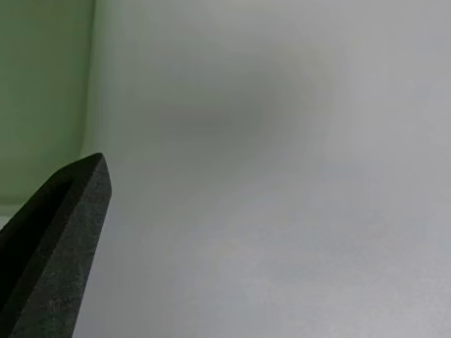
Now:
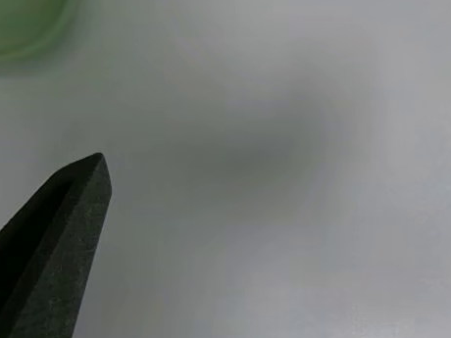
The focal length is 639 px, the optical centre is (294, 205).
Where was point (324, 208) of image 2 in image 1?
[310, 330]
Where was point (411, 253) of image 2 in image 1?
out of view
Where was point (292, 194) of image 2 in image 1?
[282, 318]
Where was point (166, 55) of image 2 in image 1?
[168, 194]
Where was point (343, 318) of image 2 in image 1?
out of view
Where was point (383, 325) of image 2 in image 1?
out of view
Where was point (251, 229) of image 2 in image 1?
out of view
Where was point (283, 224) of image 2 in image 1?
out of view
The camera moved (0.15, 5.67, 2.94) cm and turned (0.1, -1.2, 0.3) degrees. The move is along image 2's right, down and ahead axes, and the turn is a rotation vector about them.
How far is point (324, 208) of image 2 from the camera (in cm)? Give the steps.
In image 1: (310, 330)
Lens distortion: small
Without the rotation = (310, 330) rotated by (-0.1, 1.2, -0.3) degrees = (324, 331)
Shift in y = 331 - 208 = 123 px
Pixels from centre = 331 - 205 = 126 px
Depth = (focal length * move down - pixels from centre * move ahead) / shift = (639 * 5.67 - 126 * 2.94) / 123 = (3623.13 - 370.44) / 123 = 3252.69 / 123 = 26.4 cm
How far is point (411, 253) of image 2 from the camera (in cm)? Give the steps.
In image 1: out of view, so can't triangulate
Depth by eye ≈ 26.5 cm
